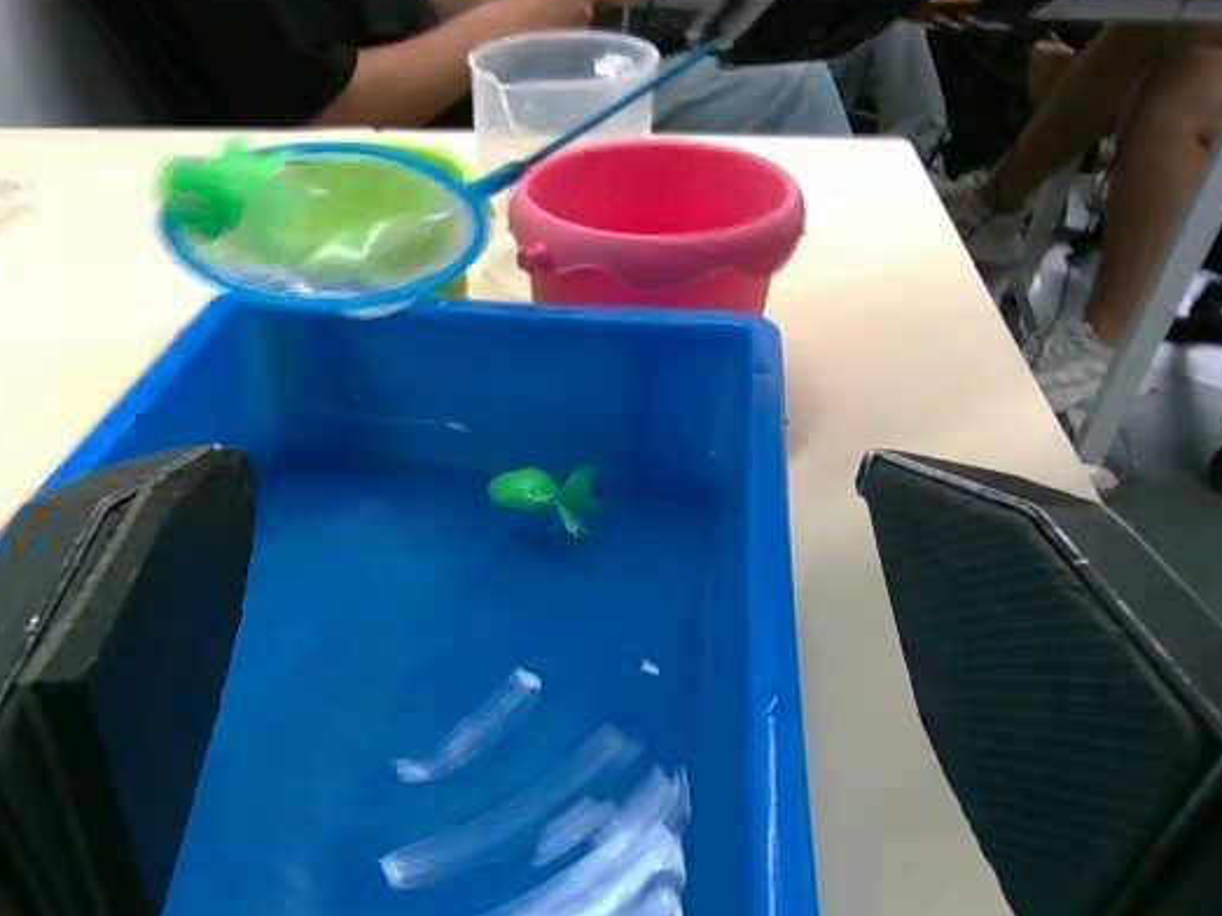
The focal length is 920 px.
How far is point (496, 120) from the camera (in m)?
0.393
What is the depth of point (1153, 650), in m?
0.060
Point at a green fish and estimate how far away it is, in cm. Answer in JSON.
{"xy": [526, 489], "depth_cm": 32.0}
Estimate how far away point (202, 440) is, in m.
0.305
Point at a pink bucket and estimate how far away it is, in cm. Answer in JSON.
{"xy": [646, 209], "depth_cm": 37.3}
